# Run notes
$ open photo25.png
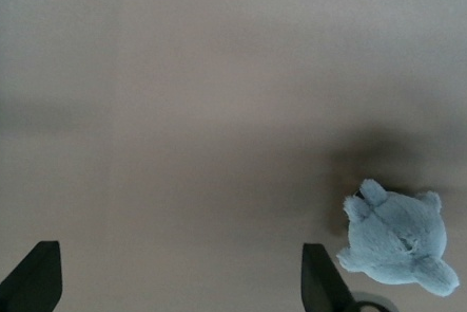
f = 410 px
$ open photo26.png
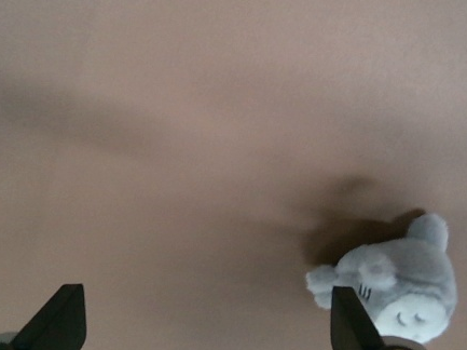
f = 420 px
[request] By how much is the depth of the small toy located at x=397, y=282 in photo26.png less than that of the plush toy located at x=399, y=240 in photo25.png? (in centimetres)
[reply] 7.9 centimetres
